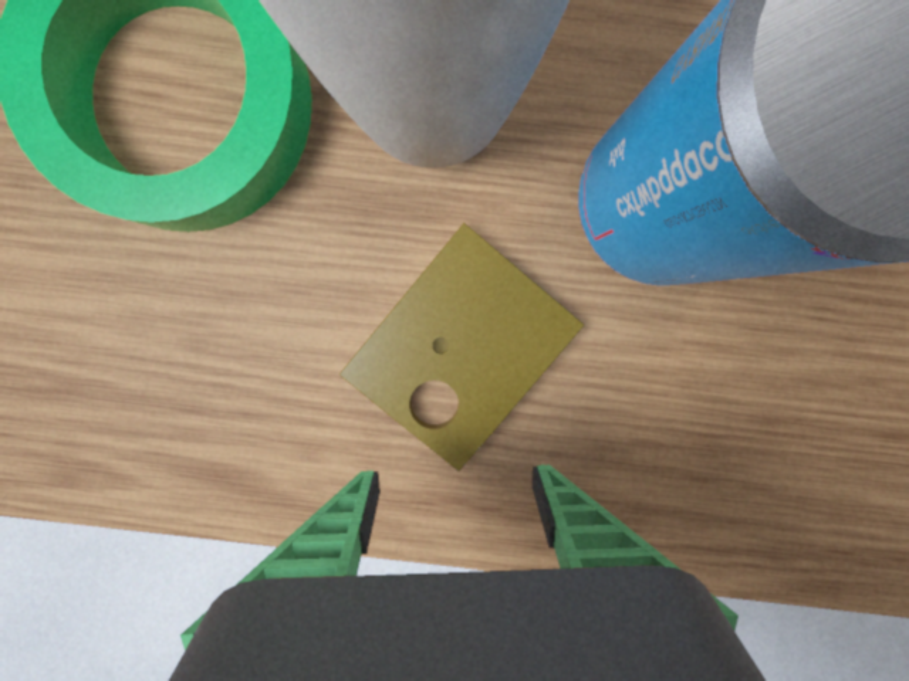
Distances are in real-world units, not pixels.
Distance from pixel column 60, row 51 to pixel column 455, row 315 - 18 cm
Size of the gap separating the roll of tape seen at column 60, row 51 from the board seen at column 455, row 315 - 7 cm
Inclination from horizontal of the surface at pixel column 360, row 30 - 89°
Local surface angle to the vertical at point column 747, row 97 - 46°
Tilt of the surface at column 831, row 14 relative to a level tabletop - 0°
